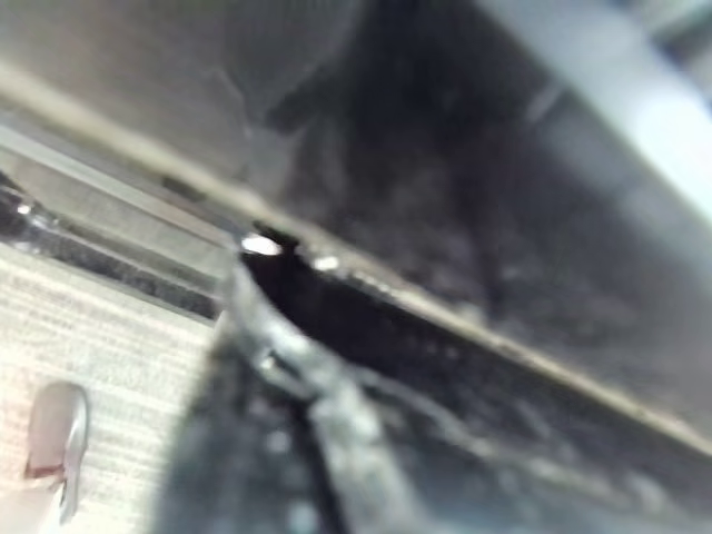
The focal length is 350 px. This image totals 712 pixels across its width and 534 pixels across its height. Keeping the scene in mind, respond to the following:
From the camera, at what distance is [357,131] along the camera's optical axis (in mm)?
75

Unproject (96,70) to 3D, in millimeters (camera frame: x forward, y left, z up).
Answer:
(70, 54, 44)

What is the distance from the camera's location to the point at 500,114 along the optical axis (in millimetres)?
70

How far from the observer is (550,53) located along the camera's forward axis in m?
0.061

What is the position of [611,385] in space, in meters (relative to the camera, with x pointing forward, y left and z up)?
(0.068, -0.049, -0.019)

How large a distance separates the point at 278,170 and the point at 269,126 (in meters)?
0.011

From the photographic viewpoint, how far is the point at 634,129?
6.8 centimetres

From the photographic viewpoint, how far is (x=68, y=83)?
0.071m

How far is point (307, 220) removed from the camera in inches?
3.70

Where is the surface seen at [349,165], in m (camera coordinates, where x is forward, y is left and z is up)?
(0.081, 0.003, 0.029)

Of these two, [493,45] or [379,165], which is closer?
[493,45]

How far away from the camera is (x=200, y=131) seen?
7.8cm

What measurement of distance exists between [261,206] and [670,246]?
84 mm

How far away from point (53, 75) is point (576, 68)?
10.1cm

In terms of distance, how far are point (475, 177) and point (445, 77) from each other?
2.3 cm

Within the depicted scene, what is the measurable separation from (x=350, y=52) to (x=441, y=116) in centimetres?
2.1

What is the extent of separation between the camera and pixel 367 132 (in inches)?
2.95

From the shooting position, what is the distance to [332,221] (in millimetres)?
93

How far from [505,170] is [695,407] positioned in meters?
0.069
